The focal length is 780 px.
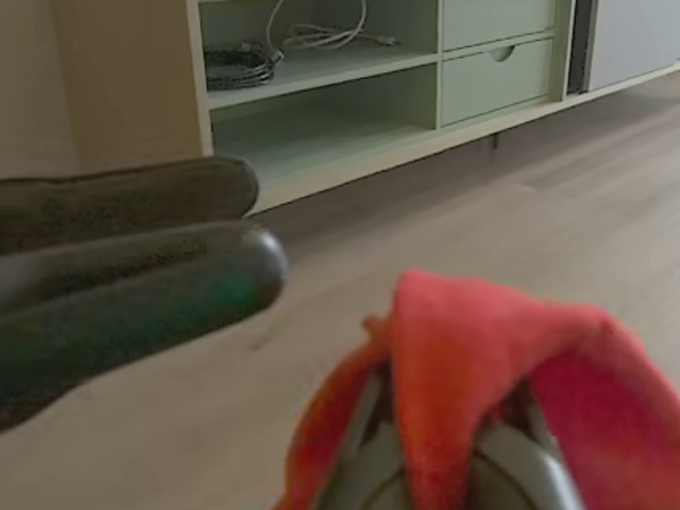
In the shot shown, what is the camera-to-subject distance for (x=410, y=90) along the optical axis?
148.2cm

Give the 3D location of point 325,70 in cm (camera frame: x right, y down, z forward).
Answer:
(-2.2, -30.4, 127.4)

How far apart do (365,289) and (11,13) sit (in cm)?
72.0

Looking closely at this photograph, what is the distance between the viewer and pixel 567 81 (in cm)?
171.6

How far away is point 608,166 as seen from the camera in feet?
5.775

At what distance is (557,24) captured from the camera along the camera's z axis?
1.630m

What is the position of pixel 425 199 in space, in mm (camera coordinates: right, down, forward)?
(178, -115, 1605)

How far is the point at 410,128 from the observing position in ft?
4.853

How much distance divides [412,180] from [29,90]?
767 millimetres

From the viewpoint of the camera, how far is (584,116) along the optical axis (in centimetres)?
213.1

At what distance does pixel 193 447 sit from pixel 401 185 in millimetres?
860

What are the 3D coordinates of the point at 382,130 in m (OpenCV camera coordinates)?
(0.082, -0.236, 1.458)

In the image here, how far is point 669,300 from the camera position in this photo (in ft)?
4.034

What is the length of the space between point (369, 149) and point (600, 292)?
0.467m

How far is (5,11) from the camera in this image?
4.225ft

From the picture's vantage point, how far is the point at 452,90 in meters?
1.470
